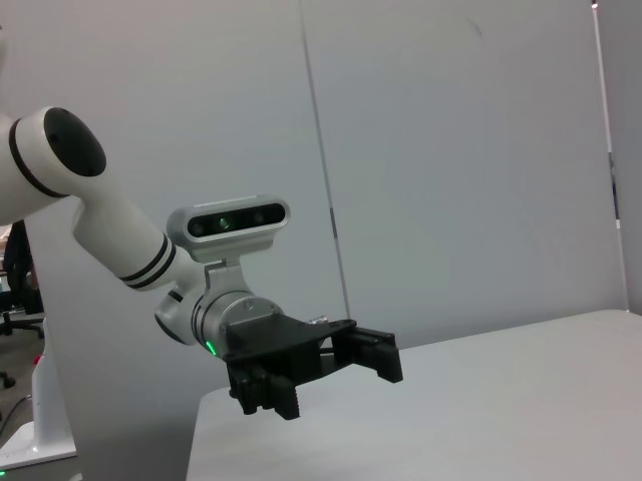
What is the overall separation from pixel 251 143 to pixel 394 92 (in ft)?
0.675

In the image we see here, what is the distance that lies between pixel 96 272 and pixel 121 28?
31.1 centimetres

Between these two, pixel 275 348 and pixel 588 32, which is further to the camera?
pixel 588 32

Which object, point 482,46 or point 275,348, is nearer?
point 275,348

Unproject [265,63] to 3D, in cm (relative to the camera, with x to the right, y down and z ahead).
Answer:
(-8.1, -23.2, 79.2)

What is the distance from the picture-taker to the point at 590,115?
0.858 meters

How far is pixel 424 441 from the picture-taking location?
0.589 m

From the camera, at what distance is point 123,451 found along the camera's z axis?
32.87 inches

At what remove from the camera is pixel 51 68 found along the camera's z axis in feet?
2.487

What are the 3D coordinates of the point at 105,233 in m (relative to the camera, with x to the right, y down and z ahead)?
(-0.173, -0.006, 0.477)

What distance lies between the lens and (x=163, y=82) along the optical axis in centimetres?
77.8

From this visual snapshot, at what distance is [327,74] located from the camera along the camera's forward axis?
0.807m

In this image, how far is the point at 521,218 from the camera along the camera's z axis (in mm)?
868

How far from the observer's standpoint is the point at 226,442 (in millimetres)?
653

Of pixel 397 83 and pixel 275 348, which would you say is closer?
pixel 275 348

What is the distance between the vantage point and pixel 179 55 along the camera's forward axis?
77.6 cm

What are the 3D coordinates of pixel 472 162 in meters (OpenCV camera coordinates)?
(0.203, -0.111, 0.850)

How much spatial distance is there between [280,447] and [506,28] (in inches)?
24.21

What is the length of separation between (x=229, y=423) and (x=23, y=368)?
2.899 metres

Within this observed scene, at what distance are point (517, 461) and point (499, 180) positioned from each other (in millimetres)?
435

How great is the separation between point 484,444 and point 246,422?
0.269 meters
